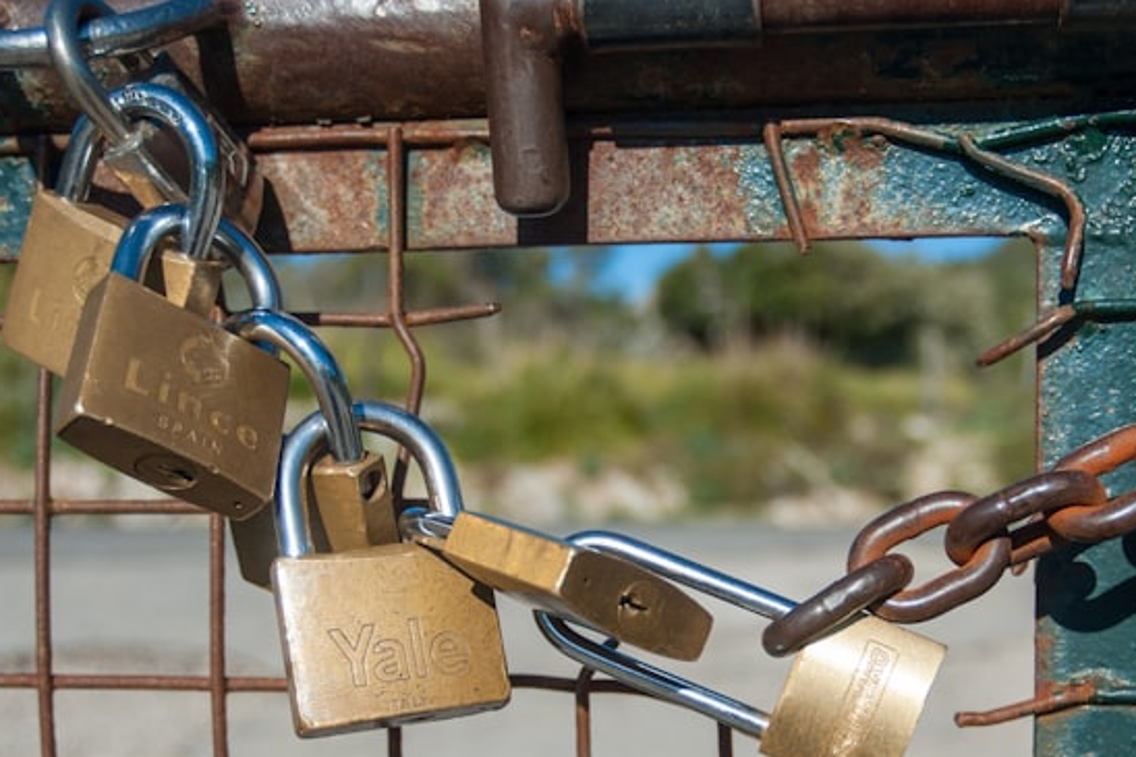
Prompt: What's the padlock shackle at (649, 670)'s width?
Response: Around 29 millimetres across.

Prompt: Please tell me the depth of the yale padlock at (815, 697) as seen from the camera.
Response: The yale padlock at (815, 697) sits about 379 millimetres away.

Prompt: Distance of the padlock shackle at (649, 670) from the lens?
Response: Looks like 396 millimetres.

